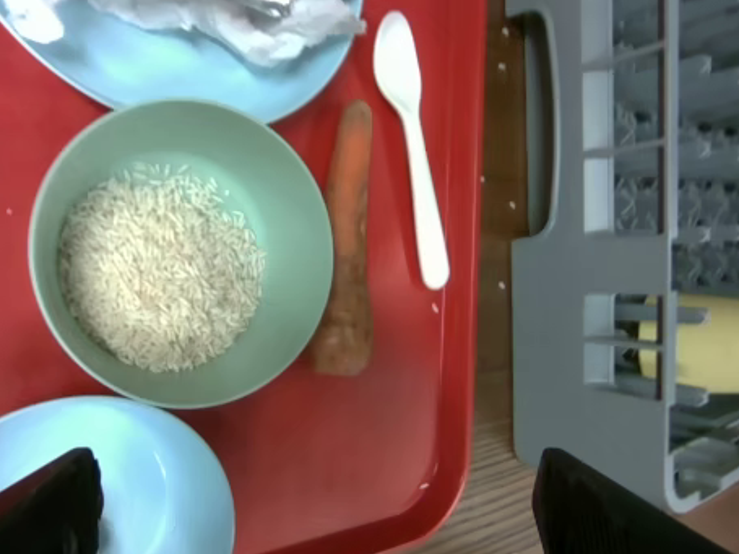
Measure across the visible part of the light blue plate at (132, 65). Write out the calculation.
True size ≈ 13.0 cm
Edges: (20, 40), (323, 86)
Apparent size = √((323 − 20)² + (86 − 40)²) = 306 px
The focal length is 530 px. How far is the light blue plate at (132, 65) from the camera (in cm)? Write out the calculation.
Distance = focal length × true size ÷ apparent size = 530 × 13.0 ÷ 306 = 22.5 cm
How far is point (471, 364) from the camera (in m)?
0.331
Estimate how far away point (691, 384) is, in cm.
36.0
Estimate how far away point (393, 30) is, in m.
0.292
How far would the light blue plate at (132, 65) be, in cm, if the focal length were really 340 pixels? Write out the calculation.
Distance = focal length × true size ÷ apparent size = 340 × 13.0 ÷ 306 = 14.4 cm
